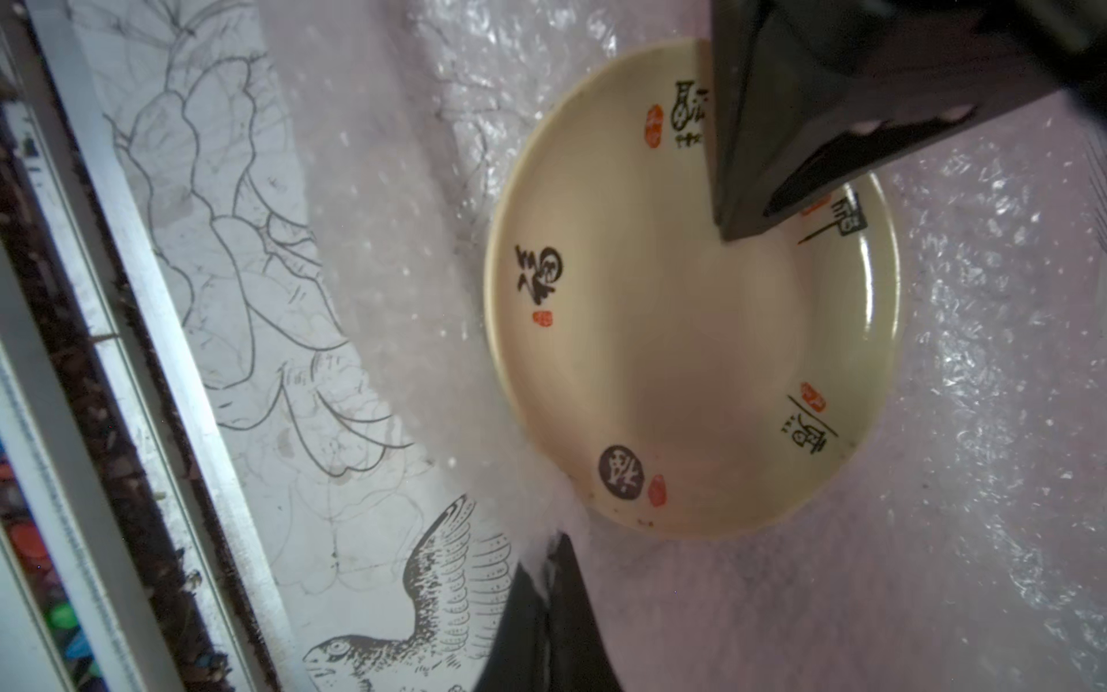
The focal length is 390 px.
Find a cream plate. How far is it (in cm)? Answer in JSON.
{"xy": [697, 361], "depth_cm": 14.8}
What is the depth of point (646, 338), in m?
0.14
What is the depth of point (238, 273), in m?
0.12
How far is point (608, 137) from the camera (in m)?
0.13
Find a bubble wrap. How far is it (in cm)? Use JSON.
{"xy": [928, 580], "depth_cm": 18.1}
